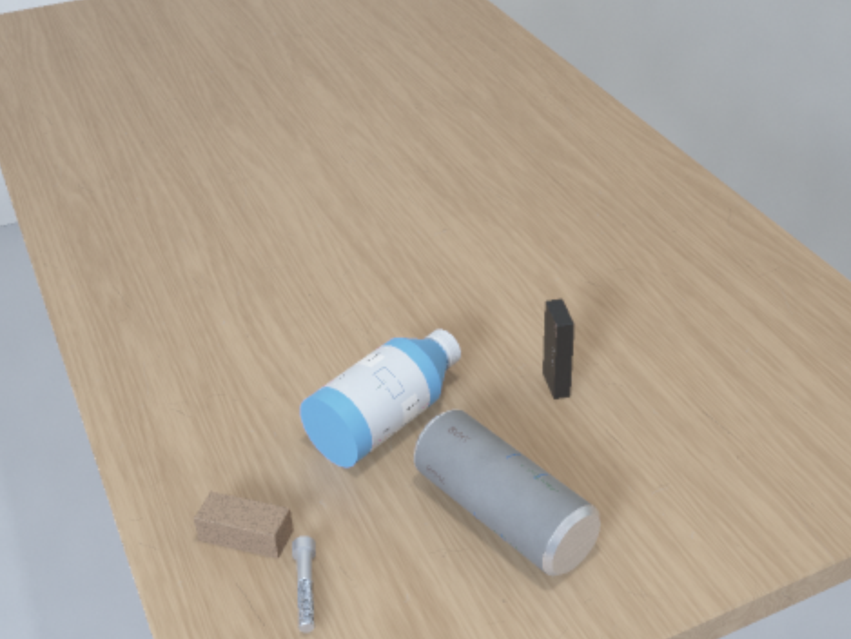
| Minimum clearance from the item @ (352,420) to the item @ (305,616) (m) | 0.07 |
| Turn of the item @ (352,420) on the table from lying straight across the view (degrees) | 48 |
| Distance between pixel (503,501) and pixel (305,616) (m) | 0.14 |
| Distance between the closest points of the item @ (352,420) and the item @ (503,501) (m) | 0.03 |
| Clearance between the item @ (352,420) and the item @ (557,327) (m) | 0.06 |
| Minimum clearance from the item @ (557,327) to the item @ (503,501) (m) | 0.08 |
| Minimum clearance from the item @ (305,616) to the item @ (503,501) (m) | 0.09 |
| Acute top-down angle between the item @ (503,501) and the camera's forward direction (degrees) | 39 |
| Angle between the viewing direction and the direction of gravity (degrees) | 52 |
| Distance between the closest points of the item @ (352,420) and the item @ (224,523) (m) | 0.06 |
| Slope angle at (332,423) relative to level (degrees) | 89 |
